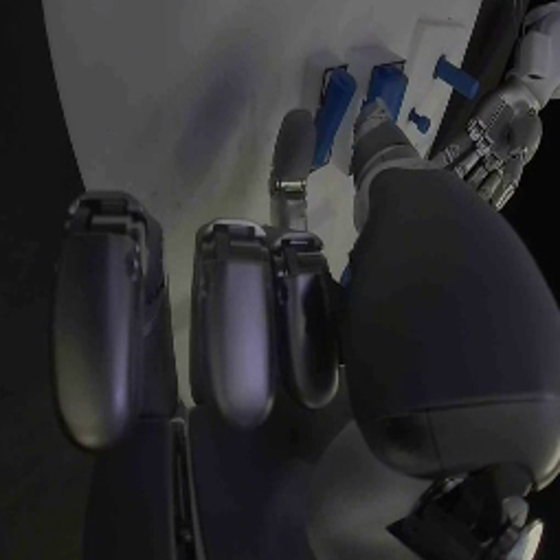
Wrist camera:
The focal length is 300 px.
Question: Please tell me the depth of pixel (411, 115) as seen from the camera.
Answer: About 25 centimeters

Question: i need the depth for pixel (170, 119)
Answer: About 12 centimeters

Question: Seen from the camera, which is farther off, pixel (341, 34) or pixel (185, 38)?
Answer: Pixel (341, 34)

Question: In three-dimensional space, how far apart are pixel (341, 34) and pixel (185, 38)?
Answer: About 10 centimeters

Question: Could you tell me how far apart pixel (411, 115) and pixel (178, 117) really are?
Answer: About 23 centimeters

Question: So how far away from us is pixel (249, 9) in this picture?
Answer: About 11 centimeters

